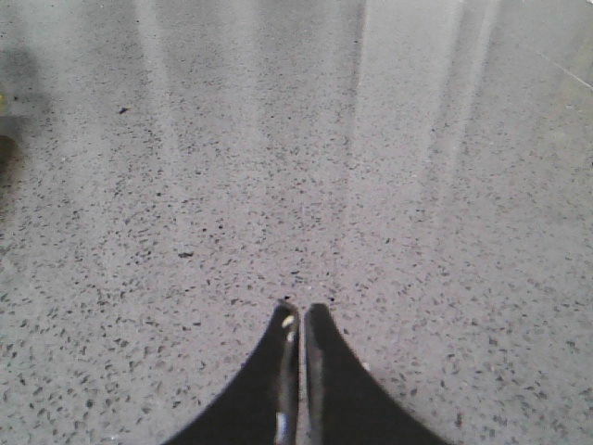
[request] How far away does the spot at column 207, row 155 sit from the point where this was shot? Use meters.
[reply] approximately 0.260 meters
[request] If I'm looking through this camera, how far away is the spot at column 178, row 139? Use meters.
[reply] approximately 0.273 meters
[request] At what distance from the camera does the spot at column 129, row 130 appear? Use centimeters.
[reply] approximately 28.0 centimeters
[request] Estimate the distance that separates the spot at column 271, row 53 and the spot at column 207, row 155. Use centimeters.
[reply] approximately 18.2 centimeters
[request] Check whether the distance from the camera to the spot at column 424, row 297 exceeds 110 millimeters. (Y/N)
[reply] Y
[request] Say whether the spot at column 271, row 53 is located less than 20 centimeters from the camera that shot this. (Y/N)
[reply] N
